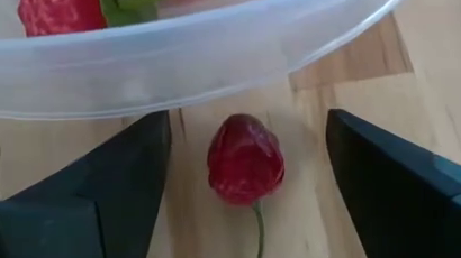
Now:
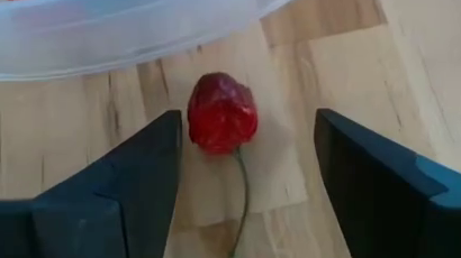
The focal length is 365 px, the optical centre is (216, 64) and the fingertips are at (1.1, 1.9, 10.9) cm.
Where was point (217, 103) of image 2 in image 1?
[240, 150]
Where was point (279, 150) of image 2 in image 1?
[301, 200]
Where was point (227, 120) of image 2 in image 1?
[250, 168]
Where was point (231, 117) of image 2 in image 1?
[254, 165]
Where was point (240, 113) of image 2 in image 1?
[264, 163]
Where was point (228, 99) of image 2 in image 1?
[253, 146]
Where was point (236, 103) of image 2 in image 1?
[261, 151]
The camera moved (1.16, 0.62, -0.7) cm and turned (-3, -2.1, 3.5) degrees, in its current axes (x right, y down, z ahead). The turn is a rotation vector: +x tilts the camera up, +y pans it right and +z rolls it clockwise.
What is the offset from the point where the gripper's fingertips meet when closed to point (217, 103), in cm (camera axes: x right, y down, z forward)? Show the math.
Same point in image 1: (240, 150)
Lens distortion: small
With the camera's turn undone = (240, 150) rotated by (3, 2.1, -3.5) degrees = (258, 128)
Parallax in x = 258 − 217 = 41 px
Pixels from centre = 258 − 216 = 42 px
Depth = (focal length × move right − pixels from centre × move ahead) / parallax = (365 × 1.16 − 42 × (-0.7)) / 41 = (423.4 − (-29.4)) / 41 = 452.8 / 41 = 11.0 cm
Right of the camera = (x − centre x) × depth / focal length = (217 − 216) × 11.0 / 365 = 0.0 cm
Down from the camera = (y − centre y) × depth / focal length = (103 − 64) × 11.0 / 365 = 1.2 cm
From the fingertips = (right, down, depth) − fingertips = (0.0, 1.2, 11.0) − (1.1, 1.9, 10.9) = (-1.1, -0.7, 0.1) cm
Is that point where the fingertips would close? yes
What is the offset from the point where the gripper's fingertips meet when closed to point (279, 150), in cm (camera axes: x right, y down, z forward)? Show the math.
Same point in image 1: (301, 200)
Lens distortion: small
With the camera's turn undone = (301, 200) rotated by (3, 2.1, -3.5) degrees = (321, 174)
Parallax in x = 321 − 279 = 42 px
Pixels from centre = 321 − 216 = 105 px
Depth = (focal length × move right − pixels from centre × move ahead) / parallax = (365 × 1.16 − 105 × (-0.7)) / 42 = (423.4 − (-73.5)) / 42 = 496.9 / 42 = 11.8 cm
Right of the camera = (x − centre x) × depth / focal length = (279 − 216) × 11.8 / 365 = 2.0 cm
Down from the camera = (y − centre y) × depth / focal length = (150 − 64) × 11.8 / 365 = 2.8 cm
From the fingertips = (right, down, depth) − fingertips = (2.0, 2.8, 11.8) − (1.1, 1.9, 10.9) = (0.9, 0.9, 0.9) cm
Is that point where the fingertips would close? maybe
